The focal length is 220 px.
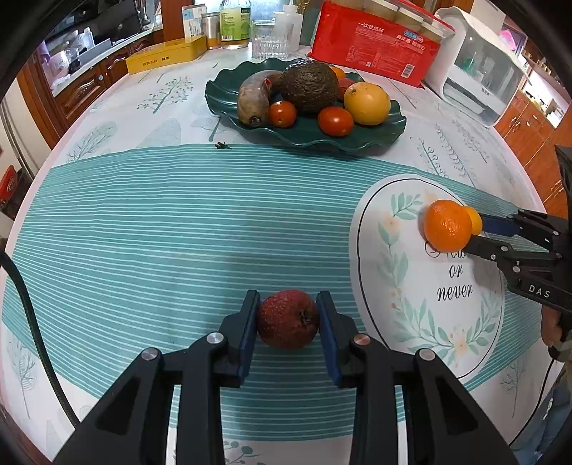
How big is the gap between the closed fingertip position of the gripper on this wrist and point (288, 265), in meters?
0.023

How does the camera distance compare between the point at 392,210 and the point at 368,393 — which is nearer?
the point at 368,393

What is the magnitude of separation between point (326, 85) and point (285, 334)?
0.212 m

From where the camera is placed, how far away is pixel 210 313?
0.123 m

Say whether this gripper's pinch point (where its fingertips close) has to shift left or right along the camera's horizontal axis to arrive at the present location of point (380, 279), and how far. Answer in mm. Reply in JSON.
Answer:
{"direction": "right", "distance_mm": 68}

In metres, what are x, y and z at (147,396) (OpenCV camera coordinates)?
(-0.042, 0.047, 0.044)

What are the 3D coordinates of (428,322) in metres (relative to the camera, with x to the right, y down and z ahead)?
(0.107, 0.059, 0.131)

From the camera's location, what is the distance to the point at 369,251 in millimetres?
152

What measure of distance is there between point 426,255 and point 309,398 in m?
0.140

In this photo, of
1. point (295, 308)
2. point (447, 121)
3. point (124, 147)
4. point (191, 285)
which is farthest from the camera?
point (447, 121)

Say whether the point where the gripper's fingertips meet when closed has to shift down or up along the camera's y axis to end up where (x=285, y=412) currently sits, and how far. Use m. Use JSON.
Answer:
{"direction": "down", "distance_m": 0.065}

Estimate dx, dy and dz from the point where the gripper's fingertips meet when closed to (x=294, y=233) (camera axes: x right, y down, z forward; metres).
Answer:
(0.007, -0.041, 0.022)

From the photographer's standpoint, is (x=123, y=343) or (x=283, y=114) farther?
(x=283, y=114)

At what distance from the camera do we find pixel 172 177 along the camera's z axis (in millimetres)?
165

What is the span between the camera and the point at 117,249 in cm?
13.3

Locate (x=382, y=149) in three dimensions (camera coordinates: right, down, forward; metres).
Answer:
(0.107, -0.103, 0.210)

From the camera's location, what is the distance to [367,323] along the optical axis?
0.129 m

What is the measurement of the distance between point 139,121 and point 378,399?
13.12 inches

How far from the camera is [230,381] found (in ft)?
0.218

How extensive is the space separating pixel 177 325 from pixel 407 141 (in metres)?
0.307

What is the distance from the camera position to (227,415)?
96 mm

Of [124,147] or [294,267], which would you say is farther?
[124,147]

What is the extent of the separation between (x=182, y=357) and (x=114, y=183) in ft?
0.601

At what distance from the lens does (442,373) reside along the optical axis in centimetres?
5.2

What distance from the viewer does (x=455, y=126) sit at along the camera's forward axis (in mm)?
300

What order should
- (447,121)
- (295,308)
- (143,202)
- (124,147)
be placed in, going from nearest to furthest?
(295,308) < (143,202) < (124,147) < (447,121)

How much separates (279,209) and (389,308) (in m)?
0.106
